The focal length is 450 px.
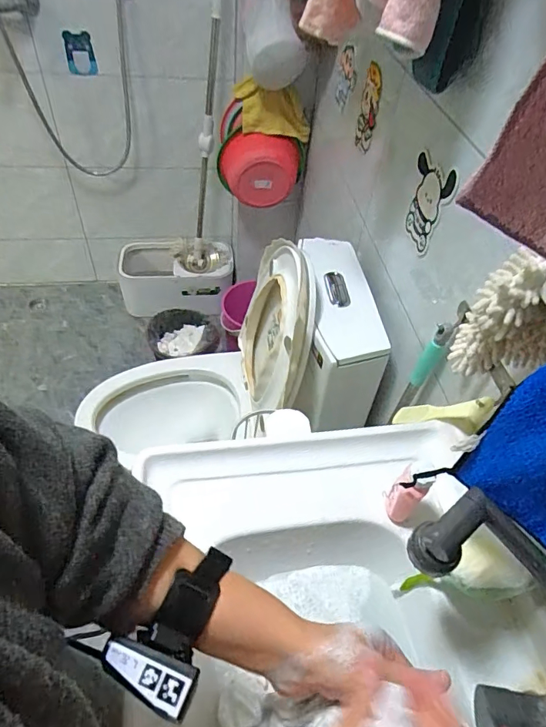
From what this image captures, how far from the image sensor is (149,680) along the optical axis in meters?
0.310

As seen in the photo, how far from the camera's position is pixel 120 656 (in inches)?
12.42

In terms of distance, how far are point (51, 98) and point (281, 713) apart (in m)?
1.580

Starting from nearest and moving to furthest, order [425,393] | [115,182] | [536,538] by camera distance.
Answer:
[536,538]
[425,393]
[115,182]

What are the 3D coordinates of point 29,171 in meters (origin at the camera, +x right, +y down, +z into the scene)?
(-0.864, -0.683, 1.616)

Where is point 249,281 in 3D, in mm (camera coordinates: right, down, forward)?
(-92, -315, 1747)

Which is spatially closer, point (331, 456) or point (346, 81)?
point (331, 456)

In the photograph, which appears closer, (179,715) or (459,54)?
(179,715)

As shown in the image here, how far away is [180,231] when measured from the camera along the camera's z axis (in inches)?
74.03

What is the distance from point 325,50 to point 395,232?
18.94 inches

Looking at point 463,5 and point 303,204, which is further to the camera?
point 303,204

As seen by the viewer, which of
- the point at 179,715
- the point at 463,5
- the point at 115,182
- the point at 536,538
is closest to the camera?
the point at 179,715

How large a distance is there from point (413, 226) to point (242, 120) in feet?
2.560

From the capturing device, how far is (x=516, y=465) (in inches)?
15.20

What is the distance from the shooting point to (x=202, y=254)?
1.877m

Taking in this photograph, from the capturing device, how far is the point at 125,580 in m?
0.311

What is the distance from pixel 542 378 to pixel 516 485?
10.6 cm

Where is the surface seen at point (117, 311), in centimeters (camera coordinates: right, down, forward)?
(-69.5, -23.3, 203.3)

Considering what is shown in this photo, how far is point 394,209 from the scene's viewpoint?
89.5 centimetres

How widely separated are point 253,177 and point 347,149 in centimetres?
37.0

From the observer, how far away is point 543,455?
36.2cm

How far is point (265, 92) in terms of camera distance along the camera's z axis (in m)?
1.227

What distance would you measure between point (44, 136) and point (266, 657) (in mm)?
1660
